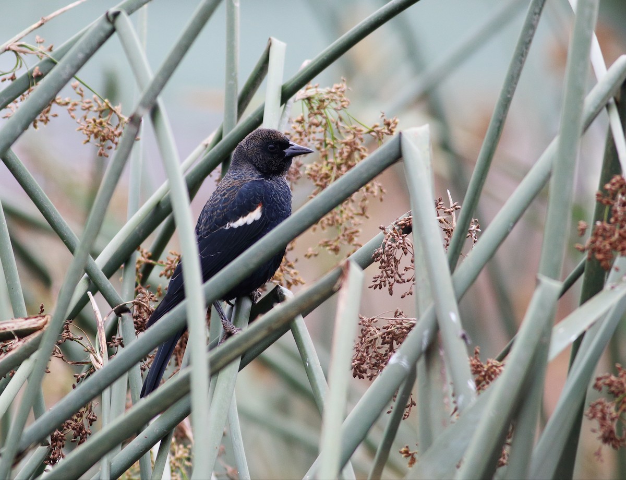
the black bird located at [235, 226] broader than 30 mm
True or false?
Answer:
True.
What's the biggest dimension of the black bird located at [235, 226]? (Unit: millimeters) Use a full sentence.
Answer:
The estimated length of the black bird located at [235, 226] is 215 mm.
Does the brown flower cluster located at [337, 157] measure less than 100 mm from side to side? True or false?
Answer:
True.
I'd like to know the distance between the black bird located at [235, 226] and the brown flower cluster located at [337, 157]. (Unit: millimeters) Use a full sentence.
Answer:
The vector from the black bird located at [235, 226] to the brown flower cluster located at [337, 157] has a length of 135 mm.
Please estimate the real-world length of the brown flower cluster located at [337, 157], taking its longest visible dimension. (Unit: millimeters) Use a full sentence.
Answer:
The physical length of the brown flower cluster located at [337, 157] comes to roughly 95 mm.
